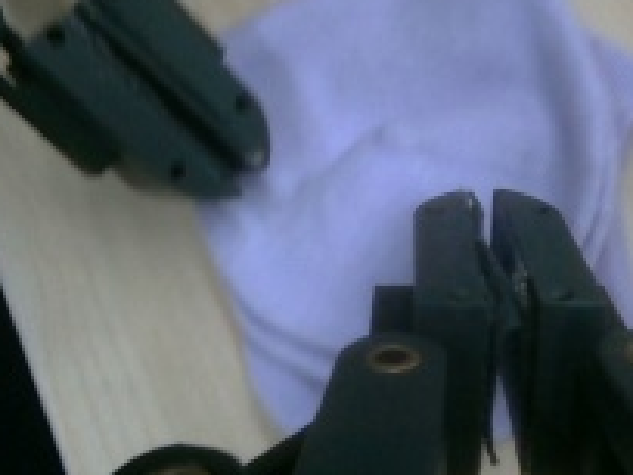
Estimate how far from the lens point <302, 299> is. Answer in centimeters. 11.4
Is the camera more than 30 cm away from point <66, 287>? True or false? false
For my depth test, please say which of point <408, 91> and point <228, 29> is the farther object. point <228, 29>
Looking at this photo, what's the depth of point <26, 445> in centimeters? 24.4
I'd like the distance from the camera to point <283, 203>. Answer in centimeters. 12.6
